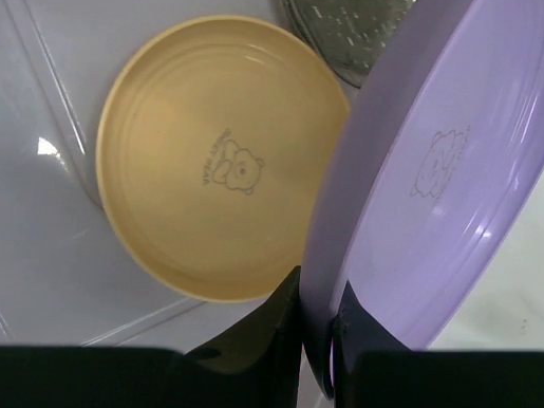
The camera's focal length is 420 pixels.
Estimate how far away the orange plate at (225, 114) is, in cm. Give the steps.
Actual size ≈ 18.6 cm
Opposite edges: (169, 286), (254, 20)
Size in pixels = √((254 − 169)² + (286 − 20)²) = 279 px
Depth = focal length × actual size / size in pixels = 420 × 18.6 / 279 = 28.0 cm
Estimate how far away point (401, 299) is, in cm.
20.1
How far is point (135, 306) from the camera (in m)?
0.285
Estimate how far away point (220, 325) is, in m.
0.328
